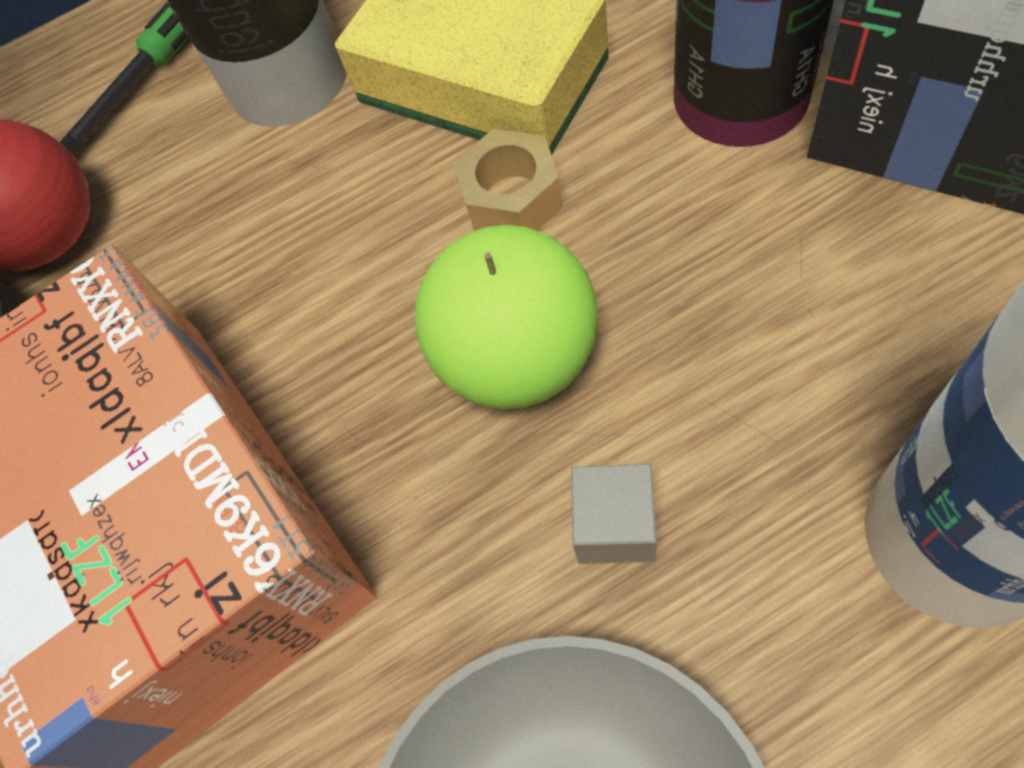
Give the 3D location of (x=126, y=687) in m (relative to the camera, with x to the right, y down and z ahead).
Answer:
(-0.105, 0.082, 0.235)

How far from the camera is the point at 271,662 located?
11.17 inches

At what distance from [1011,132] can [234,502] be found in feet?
0.93

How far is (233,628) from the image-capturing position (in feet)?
0.81

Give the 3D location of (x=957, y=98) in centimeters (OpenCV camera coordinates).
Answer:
(15.3, -9.8, 29.7)

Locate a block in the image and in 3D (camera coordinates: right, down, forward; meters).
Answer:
[613, 514], at (0.032, 0.042, 0.276)

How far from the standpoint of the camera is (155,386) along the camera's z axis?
275mm

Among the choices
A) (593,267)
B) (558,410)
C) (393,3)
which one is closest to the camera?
(558,410)

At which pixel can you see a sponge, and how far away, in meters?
[477,62], 0.354 meters

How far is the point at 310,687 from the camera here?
29.3 centimetres

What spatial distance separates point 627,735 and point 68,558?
17.6cm

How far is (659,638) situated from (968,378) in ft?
0.44

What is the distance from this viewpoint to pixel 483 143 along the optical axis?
35.6 cm

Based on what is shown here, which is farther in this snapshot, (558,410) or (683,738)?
(558,410)

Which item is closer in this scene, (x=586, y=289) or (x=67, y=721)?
(x=67, y=721)

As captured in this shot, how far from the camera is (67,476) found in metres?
0.27

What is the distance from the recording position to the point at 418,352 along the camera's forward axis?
342 mm

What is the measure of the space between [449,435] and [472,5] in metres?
0.18

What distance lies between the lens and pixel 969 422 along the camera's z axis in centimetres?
19.4
